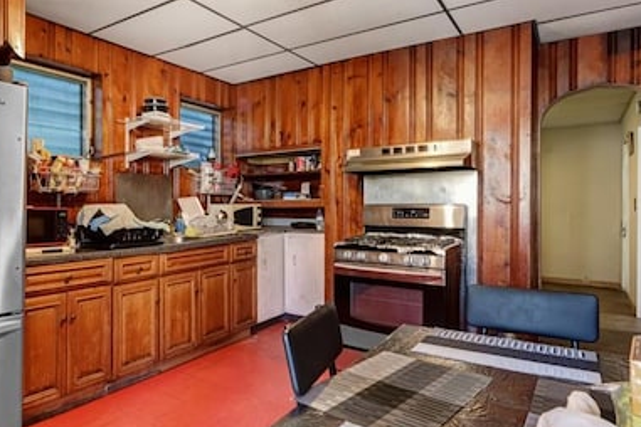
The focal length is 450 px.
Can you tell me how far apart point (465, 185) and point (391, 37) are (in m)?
1.32

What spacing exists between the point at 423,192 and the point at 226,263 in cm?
175

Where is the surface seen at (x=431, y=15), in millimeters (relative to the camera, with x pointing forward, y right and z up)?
(3328, 746, 1396)

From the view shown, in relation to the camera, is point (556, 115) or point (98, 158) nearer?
point (98, 158)

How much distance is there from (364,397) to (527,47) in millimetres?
3248

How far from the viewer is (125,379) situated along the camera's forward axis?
2.78 m

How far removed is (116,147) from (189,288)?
1329mm

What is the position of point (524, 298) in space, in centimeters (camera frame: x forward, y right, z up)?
(199, 79, -34)

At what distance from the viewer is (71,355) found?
7.92 feet

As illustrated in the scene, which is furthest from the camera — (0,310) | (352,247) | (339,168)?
(339,168)

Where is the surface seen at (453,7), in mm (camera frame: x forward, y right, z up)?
(3213, 860, 1395)

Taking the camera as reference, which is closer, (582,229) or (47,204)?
(47,204)

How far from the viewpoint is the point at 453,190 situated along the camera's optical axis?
12.7ft

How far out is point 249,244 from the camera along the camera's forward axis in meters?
3.94

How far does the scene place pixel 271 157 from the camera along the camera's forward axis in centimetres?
485

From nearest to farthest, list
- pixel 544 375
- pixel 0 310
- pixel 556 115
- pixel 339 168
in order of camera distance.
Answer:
1. pixel 544 375
2. pixel 0 310
3. pixel 339 168
4. pixel 556 115

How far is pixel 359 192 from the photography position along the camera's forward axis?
4280 mm

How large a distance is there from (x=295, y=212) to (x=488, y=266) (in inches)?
77.7

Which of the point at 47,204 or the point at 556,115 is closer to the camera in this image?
the point at 47,204

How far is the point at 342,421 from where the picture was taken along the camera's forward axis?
1010 millimetres

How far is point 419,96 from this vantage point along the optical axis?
3.96m

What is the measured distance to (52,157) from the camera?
9.70ft

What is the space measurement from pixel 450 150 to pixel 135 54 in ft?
8.89
